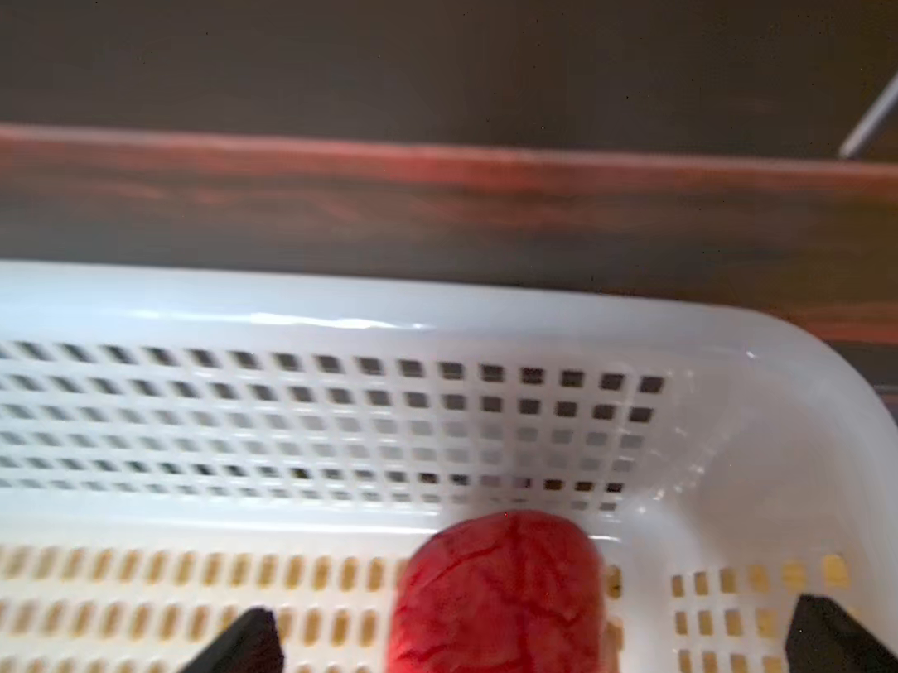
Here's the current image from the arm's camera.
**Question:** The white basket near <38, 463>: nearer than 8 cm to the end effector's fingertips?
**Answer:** No.

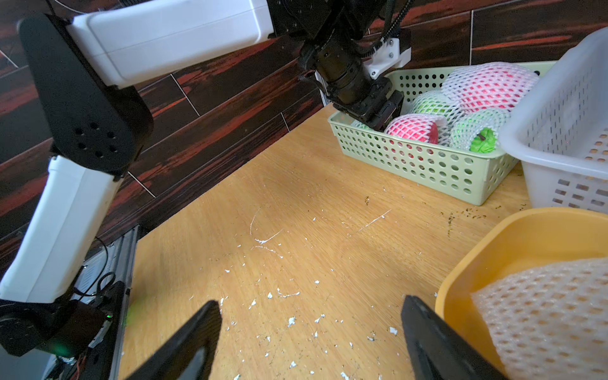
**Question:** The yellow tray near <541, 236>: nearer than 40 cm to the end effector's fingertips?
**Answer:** Yes.

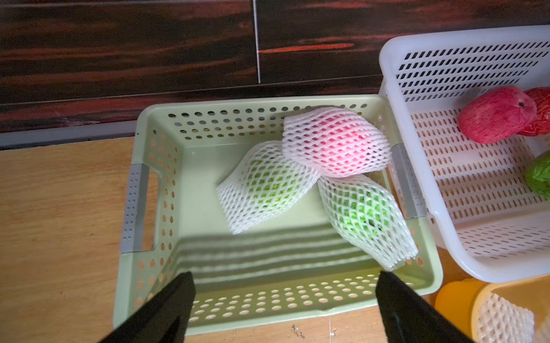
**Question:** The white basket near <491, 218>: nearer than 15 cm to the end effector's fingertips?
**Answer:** No.

